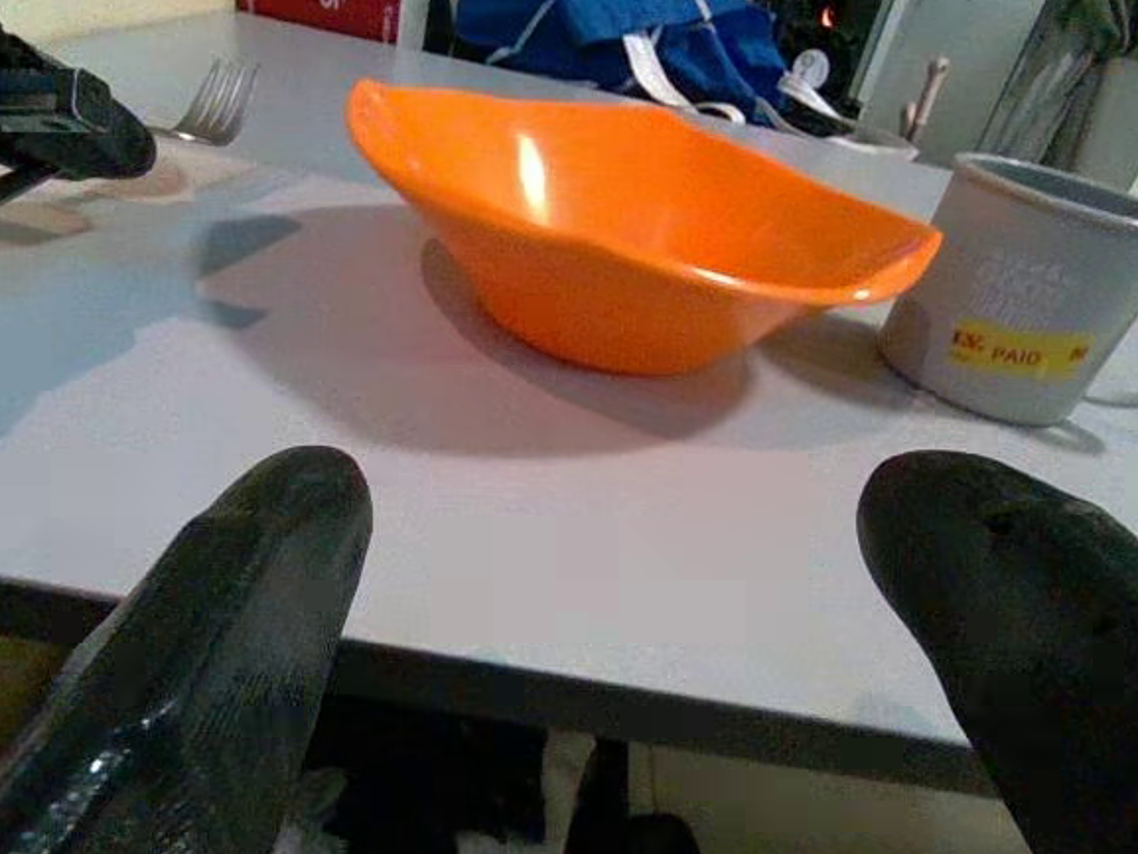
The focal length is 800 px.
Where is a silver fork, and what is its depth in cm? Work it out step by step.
Pixel: (212, 121)
Opposite edges: (182, 139), (257, 68)
Size in the image = sqrt((257 - 182)^2 + (139 - 68)^2) = 103 px
Actual size ≈ 4.4 cm
Distance = focal length * actual size / size in the image = 800 * 4.4 / 103 = 34.2 cm
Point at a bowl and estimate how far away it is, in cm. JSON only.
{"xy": [742, 249], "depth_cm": 31.6}
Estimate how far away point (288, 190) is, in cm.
35.2
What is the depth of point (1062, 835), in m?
0.070
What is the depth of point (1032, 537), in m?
0.072
